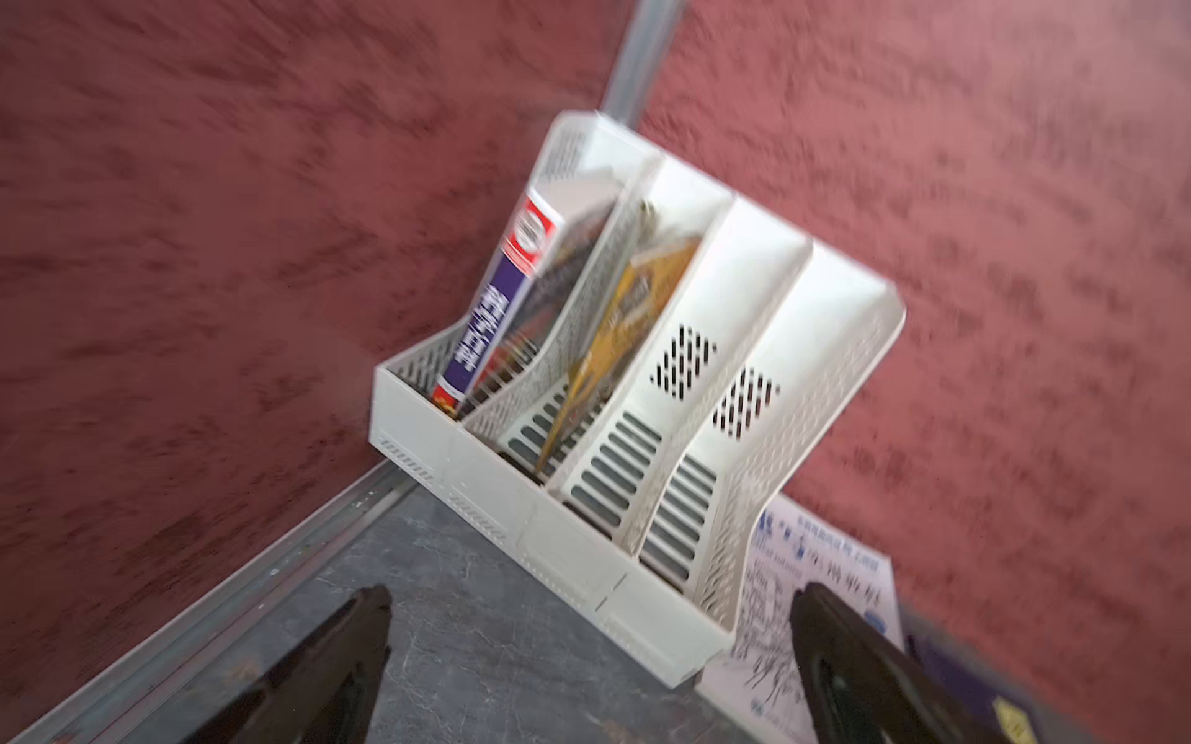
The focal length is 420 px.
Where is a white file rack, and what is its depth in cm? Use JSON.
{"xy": [709, 471], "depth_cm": 51.9}
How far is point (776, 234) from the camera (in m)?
0.393
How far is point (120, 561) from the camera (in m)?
0.228
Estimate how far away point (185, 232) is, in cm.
17.0
